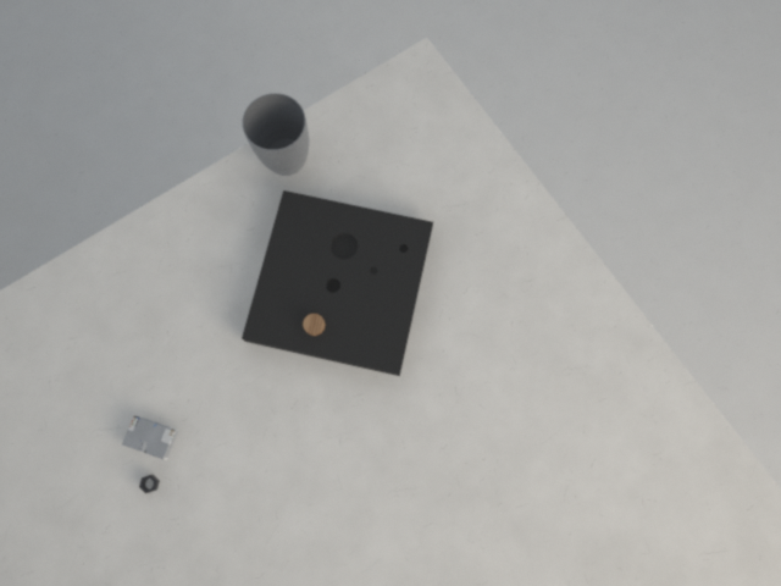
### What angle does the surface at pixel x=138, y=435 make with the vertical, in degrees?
90

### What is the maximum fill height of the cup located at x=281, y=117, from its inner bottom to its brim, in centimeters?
9.5

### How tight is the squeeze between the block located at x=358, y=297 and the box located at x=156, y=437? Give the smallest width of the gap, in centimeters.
13.3

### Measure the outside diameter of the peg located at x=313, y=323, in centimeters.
2.6

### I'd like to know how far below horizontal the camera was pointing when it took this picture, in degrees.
76

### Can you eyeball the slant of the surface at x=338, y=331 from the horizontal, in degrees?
0

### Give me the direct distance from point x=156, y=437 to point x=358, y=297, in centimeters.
29.6

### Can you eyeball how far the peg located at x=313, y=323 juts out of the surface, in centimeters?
0.9

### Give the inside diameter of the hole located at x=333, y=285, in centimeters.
1.9

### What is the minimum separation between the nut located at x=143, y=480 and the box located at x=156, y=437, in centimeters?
2.1

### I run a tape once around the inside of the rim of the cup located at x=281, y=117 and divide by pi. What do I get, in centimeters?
7.4

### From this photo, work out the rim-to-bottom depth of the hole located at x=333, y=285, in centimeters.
1.3

